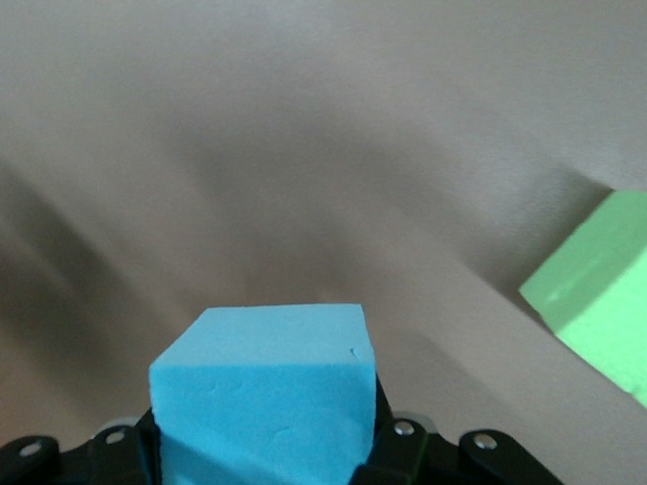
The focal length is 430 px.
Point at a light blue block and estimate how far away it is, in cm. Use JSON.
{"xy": [262, 394], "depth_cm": 10.9}
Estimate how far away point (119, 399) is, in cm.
27.7
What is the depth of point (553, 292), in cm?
17.1
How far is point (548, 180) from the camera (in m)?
0.193
